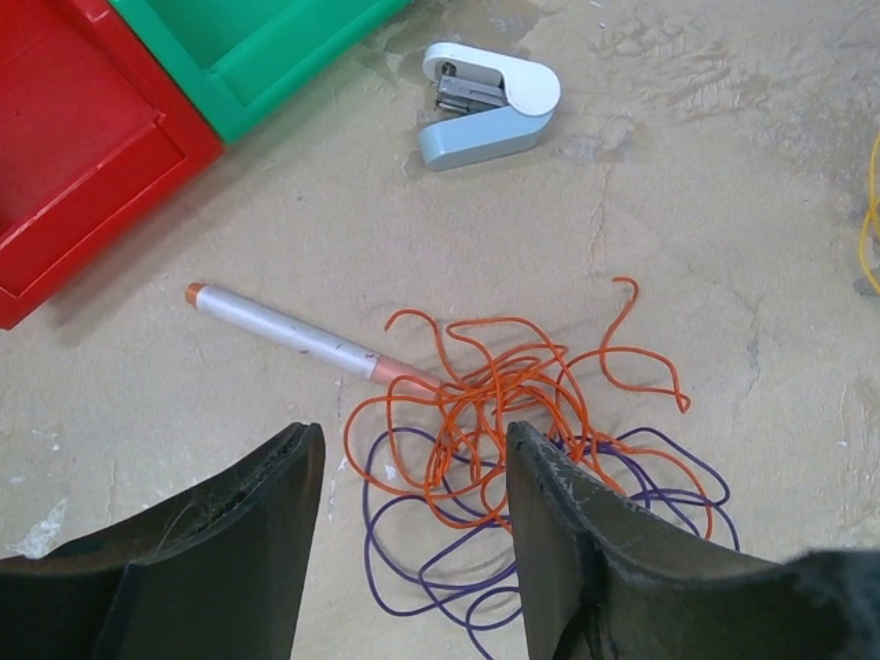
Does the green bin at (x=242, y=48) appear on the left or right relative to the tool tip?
left
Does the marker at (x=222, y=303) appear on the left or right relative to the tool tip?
left
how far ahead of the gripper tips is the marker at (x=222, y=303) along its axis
approx. 4.3 inches
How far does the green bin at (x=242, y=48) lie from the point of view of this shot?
approx. 9.6 inches
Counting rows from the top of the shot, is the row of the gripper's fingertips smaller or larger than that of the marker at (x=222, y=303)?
larger
